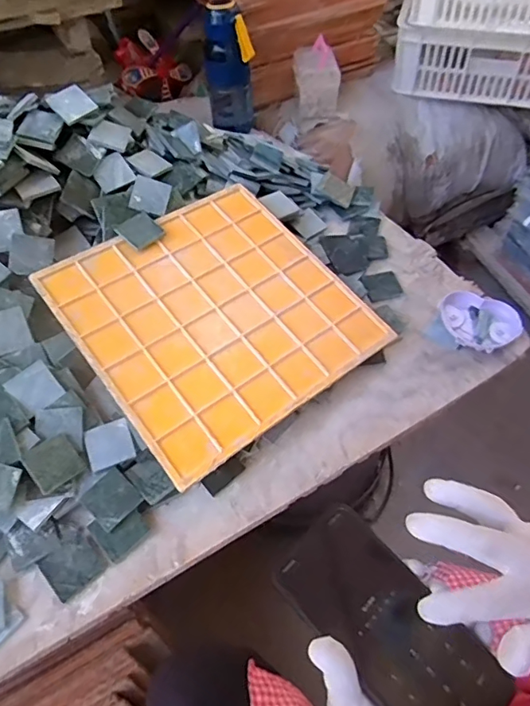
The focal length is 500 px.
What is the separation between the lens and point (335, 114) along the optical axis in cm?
105.7

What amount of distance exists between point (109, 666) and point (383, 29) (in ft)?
5.62

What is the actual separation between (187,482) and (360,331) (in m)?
0.28

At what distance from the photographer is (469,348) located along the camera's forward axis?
622 millimetres

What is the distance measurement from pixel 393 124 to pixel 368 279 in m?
0.58

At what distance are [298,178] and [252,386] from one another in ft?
1.35

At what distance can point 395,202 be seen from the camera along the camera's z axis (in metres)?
1.13

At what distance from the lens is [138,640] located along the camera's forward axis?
0.60 meters

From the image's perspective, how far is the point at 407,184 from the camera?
111.6 cm

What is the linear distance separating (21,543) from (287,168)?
646 mm

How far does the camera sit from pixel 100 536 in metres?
0.51

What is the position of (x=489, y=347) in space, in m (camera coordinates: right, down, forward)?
(0.279, -0.007, 0.621)

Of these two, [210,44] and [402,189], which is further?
[402,189]

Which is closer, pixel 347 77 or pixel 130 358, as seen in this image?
pixel 130 358

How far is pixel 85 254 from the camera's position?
63.1cm

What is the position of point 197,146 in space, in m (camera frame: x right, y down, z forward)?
(-0.099, -0.304, 0.734)

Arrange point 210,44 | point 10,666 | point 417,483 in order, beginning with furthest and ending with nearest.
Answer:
point 417,483
point 210,44
point 10,666

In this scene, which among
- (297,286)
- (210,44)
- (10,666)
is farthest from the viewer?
(210,44)

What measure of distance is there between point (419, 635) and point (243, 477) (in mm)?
253

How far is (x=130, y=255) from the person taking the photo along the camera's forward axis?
635mm

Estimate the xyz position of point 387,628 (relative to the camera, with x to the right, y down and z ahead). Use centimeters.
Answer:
(8.4, 18.9, 34.2)

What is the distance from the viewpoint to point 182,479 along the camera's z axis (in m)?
0.51

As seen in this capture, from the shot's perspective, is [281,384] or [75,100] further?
[75,100]
